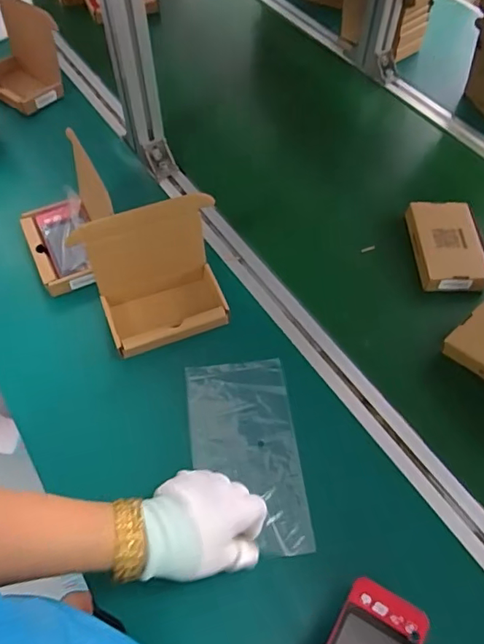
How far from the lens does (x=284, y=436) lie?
21.03 inches

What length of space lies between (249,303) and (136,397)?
0.182 m

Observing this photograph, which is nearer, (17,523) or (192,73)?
(17,523)

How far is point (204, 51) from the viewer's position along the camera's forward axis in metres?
1.087

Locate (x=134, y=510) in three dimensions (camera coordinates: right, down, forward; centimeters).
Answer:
(-8.3, 14.5, 39.0)

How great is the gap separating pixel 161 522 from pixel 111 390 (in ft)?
0.654

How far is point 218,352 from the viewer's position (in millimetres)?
596

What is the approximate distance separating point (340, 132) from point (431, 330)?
541 mm

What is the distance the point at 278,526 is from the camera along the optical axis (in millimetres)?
483

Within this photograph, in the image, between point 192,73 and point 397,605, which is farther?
point 192,73

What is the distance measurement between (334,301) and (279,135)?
548 mm

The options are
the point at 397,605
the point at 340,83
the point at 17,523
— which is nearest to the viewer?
the point at 17,523

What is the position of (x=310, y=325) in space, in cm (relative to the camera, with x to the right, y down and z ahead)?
(8.5, 0.4, 62.4)

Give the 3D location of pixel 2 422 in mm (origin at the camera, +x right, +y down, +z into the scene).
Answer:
(-629, 266, 1336)

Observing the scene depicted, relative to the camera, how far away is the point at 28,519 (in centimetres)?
35.6

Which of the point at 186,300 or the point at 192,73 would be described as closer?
the point at 186,300

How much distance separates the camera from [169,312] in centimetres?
59.3

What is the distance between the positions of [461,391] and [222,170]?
27.01 inches

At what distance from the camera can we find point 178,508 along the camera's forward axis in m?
0.415

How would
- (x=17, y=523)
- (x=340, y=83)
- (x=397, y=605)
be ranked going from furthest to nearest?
1. (x=340, y=83)
2. (x=397, y=605)
3. (x=17, y=523)

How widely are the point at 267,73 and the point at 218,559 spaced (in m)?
0.964

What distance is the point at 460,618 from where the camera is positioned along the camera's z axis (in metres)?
0.480

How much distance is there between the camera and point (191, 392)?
56.3 cm
